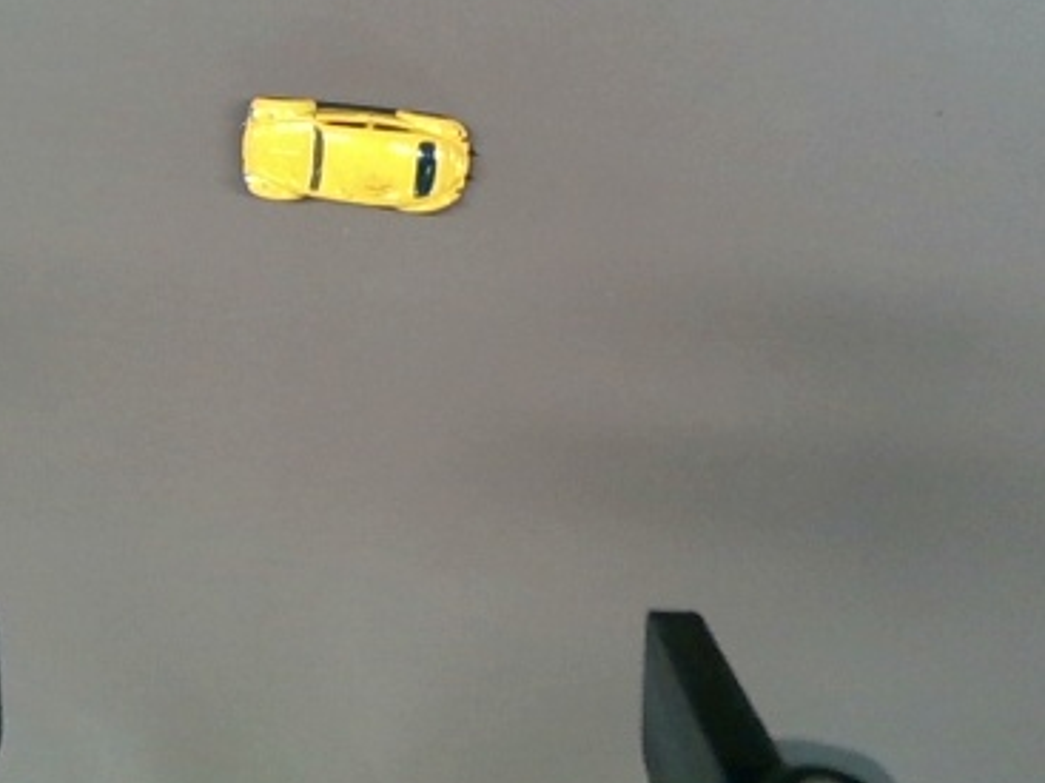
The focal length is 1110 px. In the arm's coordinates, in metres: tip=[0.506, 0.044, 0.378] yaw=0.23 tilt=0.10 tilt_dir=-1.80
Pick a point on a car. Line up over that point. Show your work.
Car: pixel (354, 155)
Going straight down, the gripper lands at: (404, 207)
Offset right in the picture ~ -0.023 m
Offset up in the picture ~ 0.025 m
Picture right, in the arm's axes = (cos(yaw), sin(yaw)) = (cos(0.23), sin(0.23)) = (0.974, 0.228)
Picture up, in the arm's axes = (-sin(yaw), cos(yaw)) = (-0.228, 0.974)
Move = offset right * picture right + offset up * picture up = -0.023 * (0.974, 0.228) + 0.025 * (-0.228, 0.974) = (-0.028, 0.019) m
New position = tip + move = (0.506, 0.044) + (-0.028, 0.019) = (0.478, 0.063) m
Length of the move = sqrt((-0.028)**2 + 0.019**2) = 0.034 m
Already lined up (within 0.02 m)? 0.034 >= 0.02, so no
